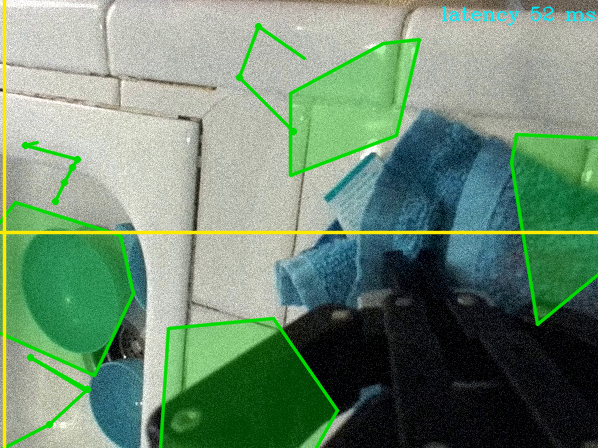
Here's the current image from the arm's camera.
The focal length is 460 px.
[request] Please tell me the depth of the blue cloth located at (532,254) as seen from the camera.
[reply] It's 147 millimetres away.
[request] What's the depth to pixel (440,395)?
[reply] 82 millimetres from the camera.
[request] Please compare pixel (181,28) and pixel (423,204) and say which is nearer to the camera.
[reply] Pixel (423,204).
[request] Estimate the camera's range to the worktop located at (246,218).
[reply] Somewhere near 226 millimetres.
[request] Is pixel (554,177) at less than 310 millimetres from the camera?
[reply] yes
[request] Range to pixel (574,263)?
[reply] It's 143 millimetres away.
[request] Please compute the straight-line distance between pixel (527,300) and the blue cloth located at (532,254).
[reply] Estimated: 15 millimetres.
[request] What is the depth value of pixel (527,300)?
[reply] Estimated at 144 millimetres.
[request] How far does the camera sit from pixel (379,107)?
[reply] Somewhere near 188 millimetres.
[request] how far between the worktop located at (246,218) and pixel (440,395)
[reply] Around 156 millimetres, point to point.
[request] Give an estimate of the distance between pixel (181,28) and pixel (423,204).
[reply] About 147 millimetres, straight-line.
